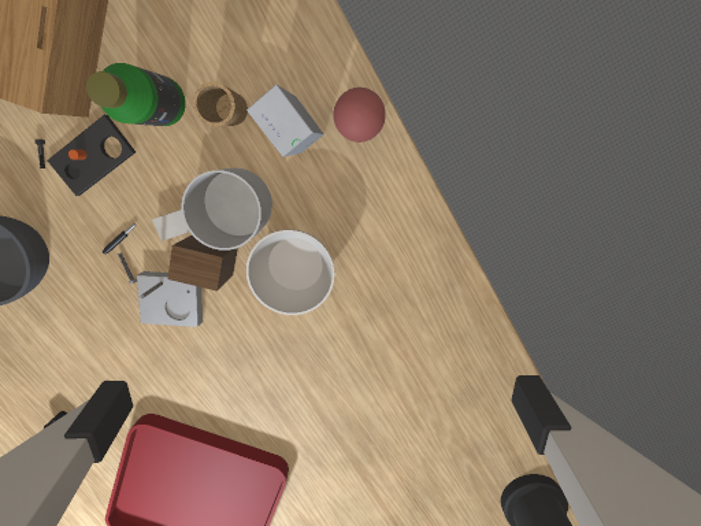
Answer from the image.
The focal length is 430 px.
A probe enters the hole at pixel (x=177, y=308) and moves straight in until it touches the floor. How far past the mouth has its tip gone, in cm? 0.4
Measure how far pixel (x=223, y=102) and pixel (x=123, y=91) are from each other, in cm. 11.7
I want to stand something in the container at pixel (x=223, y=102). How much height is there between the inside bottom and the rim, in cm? 5.4
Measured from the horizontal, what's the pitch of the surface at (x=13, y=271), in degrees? 0
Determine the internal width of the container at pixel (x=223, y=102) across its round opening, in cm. 3.6
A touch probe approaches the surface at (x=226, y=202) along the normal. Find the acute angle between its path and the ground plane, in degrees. 90
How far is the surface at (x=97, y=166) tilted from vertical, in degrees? 89
